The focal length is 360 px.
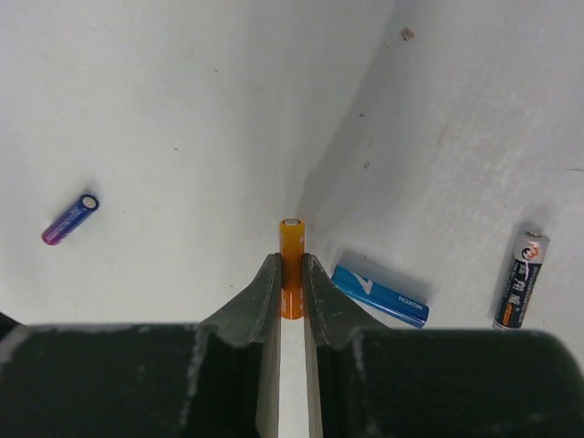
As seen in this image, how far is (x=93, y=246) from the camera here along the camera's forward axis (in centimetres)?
20.1

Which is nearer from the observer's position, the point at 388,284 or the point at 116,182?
the point at 388,284

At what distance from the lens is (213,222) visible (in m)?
0.171

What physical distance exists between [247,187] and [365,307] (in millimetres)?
75

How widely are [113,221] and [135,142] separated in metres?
0.048

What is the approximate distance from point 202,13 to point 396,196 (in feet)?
0.343

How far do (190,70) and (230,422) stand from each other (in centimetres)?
13.7

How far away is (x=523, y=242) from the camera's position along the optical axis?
0.416 ft

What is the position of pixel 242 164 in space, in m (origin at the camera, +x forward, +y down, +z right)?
(0.156, -0.025, -0.023)

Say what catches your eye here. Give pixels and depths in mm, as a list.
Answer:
- purple-blue battery [69, 218]: 187 mm
- blue battery [378, 295]: 153 mm

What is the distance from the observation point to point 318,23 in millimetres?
127

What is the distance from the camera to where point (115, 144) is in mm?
172

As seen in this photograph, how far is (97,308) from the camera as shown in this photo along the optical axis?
220mm

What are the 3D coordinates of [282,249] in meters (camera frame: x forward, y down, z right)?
(0.146, 0.012, -0.005)

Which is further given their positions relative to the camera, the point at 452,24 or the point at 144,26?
the point at 144,26

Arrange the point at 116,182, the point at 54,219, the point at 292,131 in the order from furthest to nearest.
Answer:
the point at 54,219
the point at 116,182
the point at 292,131

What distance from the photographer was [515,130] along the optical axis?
4.78 inches

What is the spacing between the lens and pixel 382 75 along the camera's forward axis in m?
0.127
